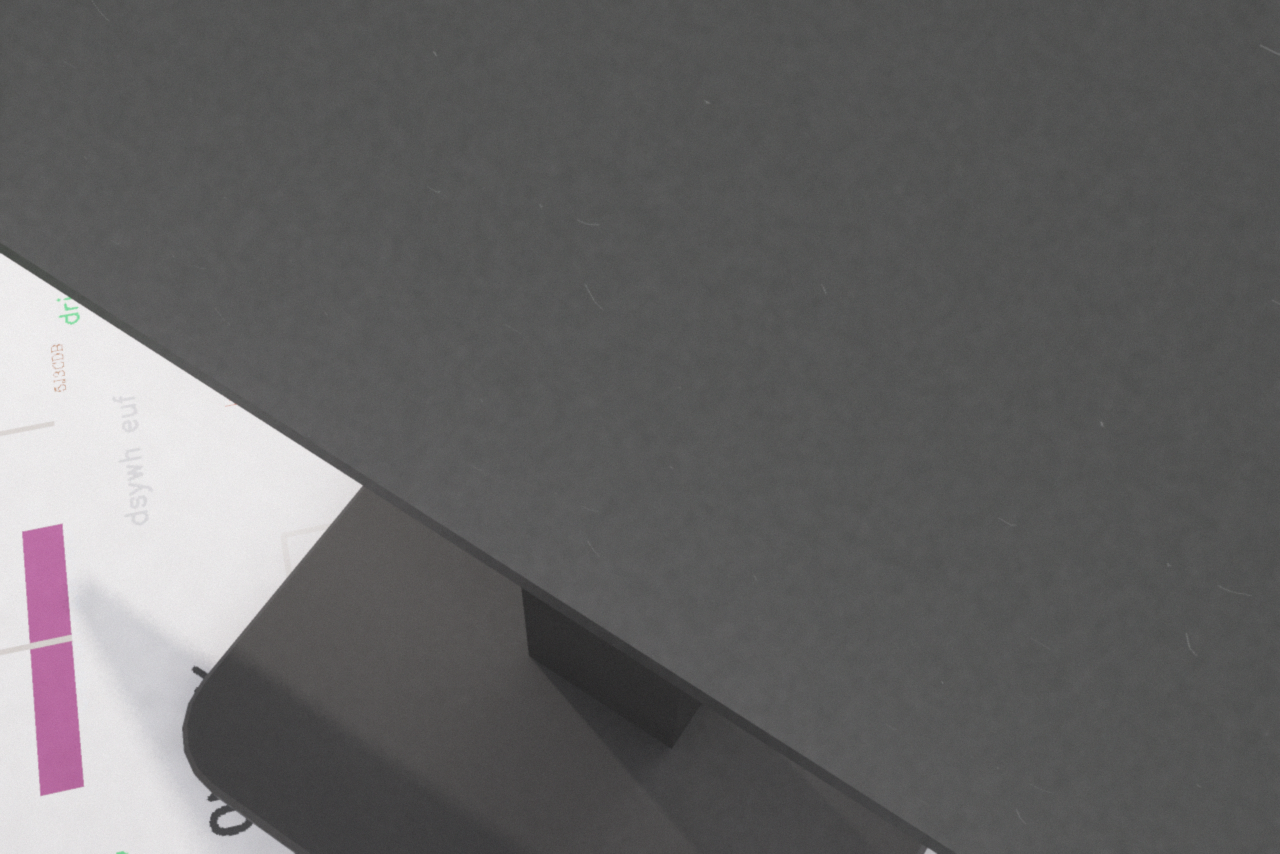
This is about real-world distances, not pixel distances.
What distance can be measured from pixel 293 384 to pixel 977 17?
269mm

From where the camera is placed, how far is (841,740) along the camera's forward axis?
37.6 centimetres

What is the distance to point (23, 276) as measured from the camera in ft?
1.94

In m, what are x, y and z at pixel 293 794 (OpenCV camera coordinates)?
(-0.107, 0.114, 0.498)

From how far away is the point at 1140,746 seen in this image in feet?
0.94

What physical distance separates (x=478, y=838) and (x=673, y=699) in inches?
3.19

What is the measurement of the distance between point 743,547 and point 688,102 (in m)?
0.13

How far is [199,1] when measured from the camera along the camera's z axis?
273 millimetres

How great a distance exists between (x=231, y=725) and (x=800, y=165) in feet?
1.17

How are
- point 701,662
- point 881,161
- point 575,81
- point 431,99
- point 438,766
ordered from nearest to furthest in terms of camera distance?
point 881,161, point 575,81, point 431,99, point 701,662, point 438,766

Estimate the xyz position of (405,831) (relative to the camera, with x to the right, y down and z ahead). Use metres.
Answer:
(-0.072, 0.124, 0.493)

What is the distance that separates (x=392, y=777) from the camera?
501 mm

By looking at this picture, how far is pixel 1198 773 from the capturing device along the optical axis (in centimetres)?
28.1

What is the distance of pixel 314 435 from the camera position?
0.43 meters

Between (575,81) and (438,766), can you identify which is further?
(438,766)

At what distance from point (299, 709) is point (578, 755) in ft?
0.29

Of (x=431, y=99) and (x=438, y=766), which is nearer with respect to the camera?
(x=431, y=99)

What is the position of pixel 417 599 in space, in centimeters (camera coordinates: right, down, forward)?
(-7.3, 5.7, 52.8)

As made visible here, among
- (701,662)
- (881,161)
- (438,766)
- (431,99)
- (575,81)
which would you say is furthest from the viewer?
(438,766)

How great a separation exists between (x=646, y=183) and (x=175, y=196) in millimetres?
156

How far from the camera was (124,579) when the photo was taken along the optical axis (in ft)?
1.77

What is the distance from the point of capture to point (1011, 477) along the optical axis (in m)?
0.24

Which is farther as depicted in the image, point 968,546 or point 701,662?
point 701,662
